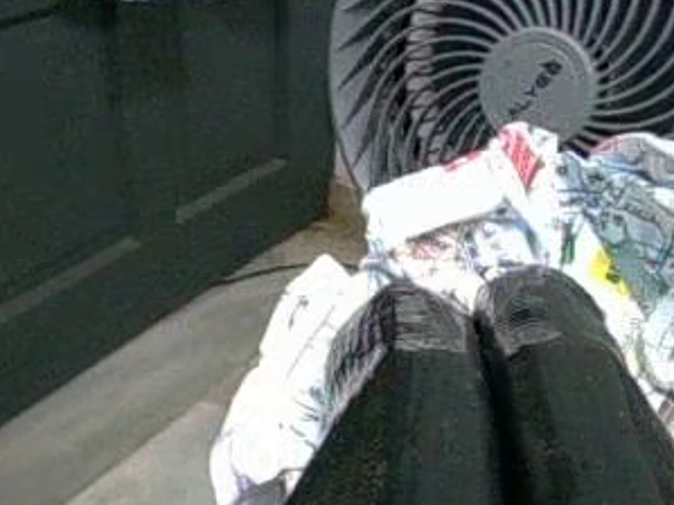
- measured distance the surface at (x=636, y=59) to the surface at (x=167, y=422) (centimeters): 85.0
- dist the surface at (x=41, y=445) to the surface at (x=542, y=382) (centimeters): 112.0
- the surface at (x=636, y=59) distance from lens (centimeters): 42.8
